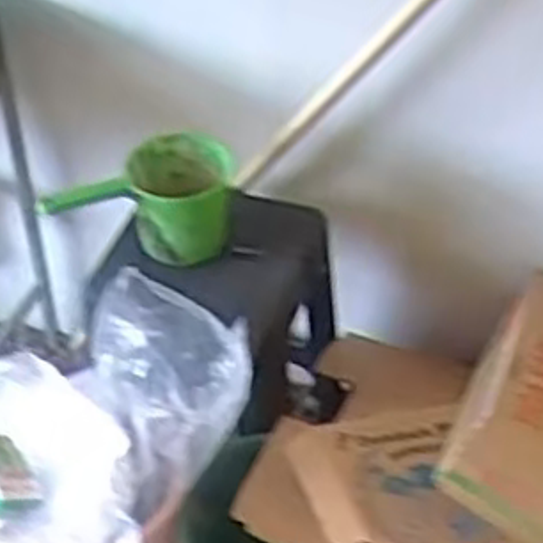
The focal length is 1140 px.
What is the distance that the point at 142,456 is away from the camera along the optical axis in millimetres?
1398

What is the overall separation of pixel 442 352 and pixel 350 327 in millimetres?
184

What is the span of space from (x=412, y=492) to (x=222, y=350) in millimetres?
291

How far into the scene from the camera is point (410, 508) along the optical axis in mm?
1398

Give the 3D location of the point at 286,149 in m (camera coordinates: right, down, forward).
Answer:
(0.019, -0.170, 1.645)

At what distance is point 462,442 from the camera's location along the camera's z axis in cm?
135.6

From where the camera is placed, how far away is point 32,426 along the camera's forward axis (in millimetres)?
1472

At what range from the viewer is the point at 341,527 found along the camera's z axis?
4.600ft

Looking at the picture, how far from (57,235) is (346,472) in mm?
723

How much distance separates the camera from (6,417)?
1486mm

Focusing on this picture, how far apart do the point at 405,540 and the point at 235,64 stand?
1.749m

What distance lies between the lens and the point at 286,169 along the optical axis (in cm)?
167.9

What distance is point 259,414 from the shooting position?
2.008m

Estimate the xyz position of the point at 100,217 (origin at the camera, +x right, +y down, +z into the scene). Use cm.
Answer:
(-27.8, -8.8, 185.0)

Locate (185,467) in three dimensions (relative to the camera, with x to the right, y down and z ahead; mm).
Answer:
(-103, 237, 1370)

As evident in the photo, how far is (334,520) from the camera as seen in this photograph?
1.409 m

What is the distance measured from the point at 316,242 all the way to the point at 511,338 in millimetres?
333
